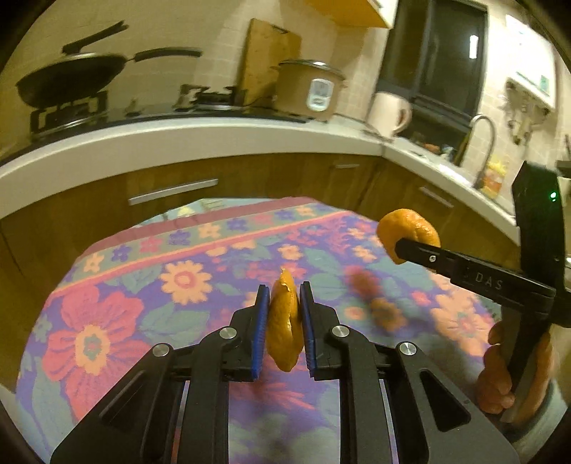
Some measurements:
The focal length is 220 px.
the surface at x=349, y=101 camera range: 1043 millimetres
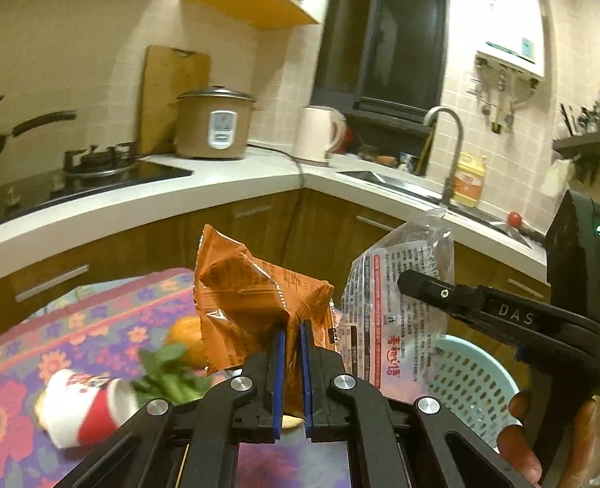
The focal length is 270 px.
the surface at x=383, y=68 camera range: 1161 millimetres
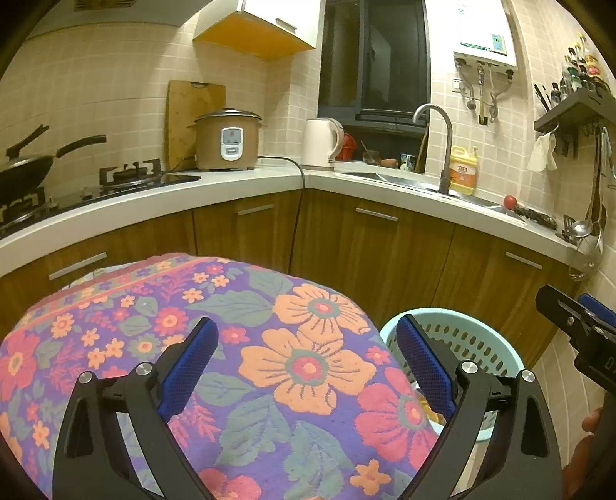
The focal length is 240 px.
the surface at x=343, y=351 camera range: 225 millimetres
